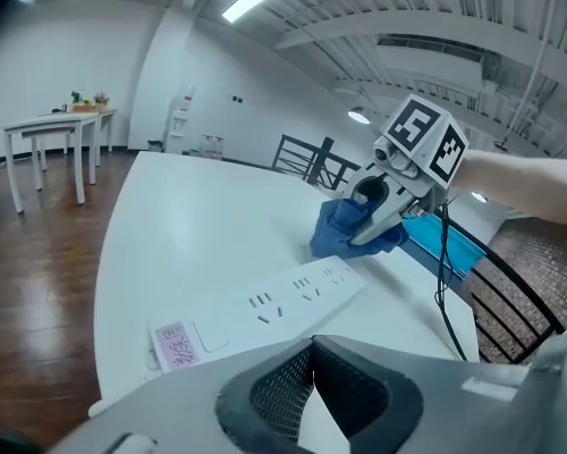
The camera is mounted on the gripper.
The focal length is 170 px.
pixel (323, 102) range from camera (cm) = 329
camera proximity pixel (256, 153) vs pixel (356, 307) = pixel (356, 307)
depth at pixel (453, 169) (cm) = 13
pixel (286, 132) depth value (cm) = 346
